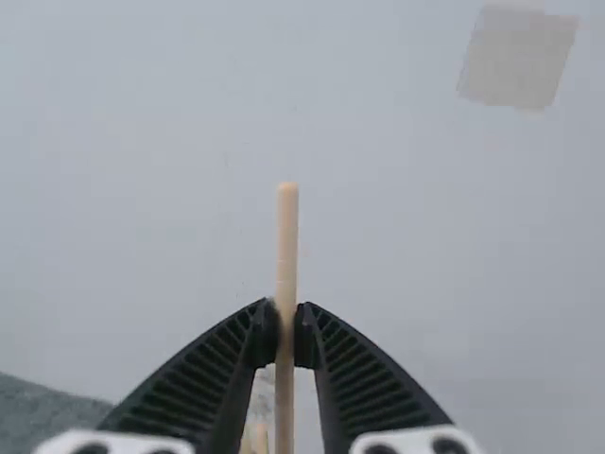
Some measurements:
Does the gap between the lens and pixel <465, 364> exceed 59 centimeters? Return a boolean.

False

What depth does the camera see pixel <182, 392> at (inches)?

Roughly 3.4 inches

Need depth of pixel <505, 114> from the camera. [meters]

Roughly 0.277 meters

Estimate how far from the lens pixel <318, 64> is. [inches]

Roughly 11.5 inches

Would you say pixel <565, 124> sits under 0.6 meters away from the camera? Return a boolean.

True

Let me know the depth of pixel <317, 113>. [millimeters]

Roughly 296 millimeters

